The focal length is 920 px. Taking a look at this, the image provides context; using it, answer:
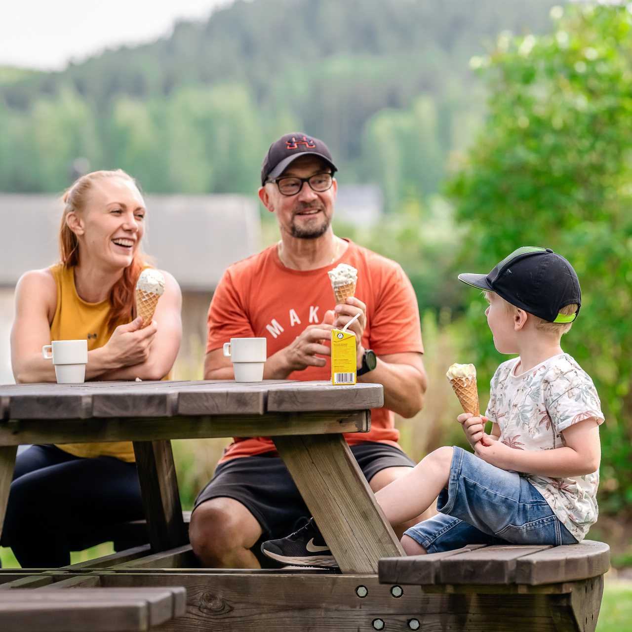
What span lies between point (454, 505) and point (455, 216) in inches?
233

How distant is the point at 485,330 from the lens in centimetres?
773

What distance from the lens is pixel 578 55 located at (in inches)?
306

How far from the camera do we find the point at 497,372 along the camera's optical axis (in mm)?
2797

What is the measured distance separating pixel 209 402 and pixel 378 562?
1.89 feet

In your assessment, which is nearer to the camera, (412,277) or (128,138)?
(412,277)

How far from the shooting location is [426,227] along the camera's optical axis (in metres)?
38.7

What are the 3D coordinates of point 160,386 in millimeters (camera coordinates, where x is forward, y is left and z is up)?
(2646, 449, -203)

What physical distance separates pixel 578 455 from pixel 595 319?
4996mm

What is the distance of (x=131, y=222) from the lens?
11.6 feet

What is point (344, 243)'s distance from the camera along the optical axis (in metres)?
3.79

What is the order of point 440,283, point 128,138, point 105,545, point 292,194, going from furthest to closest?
point 128,138
point 440,283
point 105,545
point 292,194

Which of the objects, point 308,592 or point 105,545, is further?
point 105,545

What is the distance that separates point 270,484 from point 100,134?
58449mm

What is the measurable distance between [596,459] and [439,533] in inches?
19.8

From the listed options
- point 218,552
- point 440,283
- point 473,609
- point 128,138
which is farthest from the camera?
point 128,138

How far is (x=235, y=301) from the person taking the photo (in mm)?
3668

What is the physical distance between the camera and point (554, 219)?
25.7ft

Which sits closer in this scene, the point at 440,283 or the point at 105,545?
the point at 105,545

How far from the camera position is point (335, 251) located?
3703 mm

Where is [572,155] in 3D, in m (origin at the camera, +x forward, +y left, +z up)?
(7.84, -2.19, 1.37)

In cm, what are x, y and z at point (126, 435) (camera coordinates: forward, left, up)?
(246, 51, -32)

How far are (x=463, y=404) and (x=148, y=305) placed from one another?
1.14m
